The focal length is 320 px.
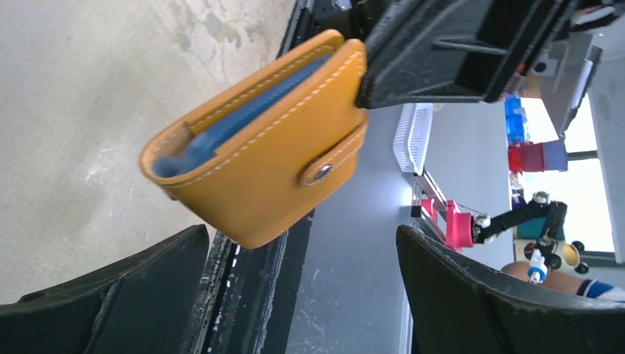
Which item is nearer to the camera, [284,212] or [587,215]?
[284,212]

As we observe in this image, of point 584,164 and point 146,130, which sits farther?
point 584,164

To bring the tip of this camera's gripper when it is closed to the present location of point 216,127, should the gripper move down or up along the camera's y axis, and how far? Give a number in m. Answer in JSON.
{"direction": "up", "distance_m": 0.040}

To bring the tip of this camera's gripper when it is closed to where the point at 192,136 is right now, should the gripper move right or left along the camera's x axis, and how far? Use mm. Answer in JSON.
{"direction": "left", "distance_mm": 30}

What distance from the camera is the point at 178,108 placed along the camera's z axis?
0.920ft

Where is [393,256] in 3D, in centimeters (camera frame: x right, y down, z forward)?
(16.0, 16.1, 66.7)

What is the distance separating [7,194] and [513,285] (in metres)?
0.253

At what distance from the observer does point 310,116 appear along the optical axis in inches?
3.93

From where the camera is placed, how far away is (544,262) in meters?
0.968

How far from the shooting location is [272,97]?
9.7cm

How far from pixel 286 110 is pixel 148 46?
0.761 feet

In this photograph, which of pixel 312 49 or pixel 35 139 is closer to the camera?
pixel 312 49

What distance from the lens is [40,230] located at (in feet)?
0.635

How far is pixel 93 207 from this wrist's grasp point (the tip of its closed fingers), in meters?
0.164

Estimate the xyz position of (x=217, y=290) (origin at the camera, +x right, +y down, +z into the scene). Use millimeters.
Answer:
(-95, 106, 302)

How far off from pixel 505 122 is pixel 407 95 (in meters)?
2.881

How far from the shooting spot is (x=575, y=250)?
2.060 meters

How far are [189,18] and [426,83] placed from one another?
0.839 ft

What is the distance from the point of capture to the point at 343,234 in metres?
0.495

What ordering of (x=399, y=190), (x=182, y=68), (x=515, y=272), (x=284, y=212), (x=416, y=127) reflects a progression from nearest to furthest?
1. (x=284, y=212)
2. (x=182, y=68)
3. (x=399, y=190)
4. (x=416, y=127)
5. (x=515, y=272)

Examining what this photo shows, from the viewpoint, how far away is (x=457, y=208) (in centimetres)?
102.0

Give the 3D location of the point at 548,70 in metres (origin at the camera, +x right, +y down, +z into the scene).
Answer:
(0.517, -0.244, 0.699)

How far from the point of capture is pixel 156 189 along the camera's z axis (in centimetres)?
25.8

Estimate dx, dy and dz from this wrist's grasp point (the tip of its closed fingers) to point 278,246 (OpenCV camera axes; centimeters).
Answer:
(-3.8, 5.4, 22.3)

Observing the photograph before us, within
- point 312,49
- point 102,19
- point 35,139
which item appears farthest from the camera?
point 102,19

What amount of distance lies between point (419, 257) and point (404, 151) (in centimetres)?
61.0

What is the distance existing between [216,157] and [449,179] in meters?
2.786
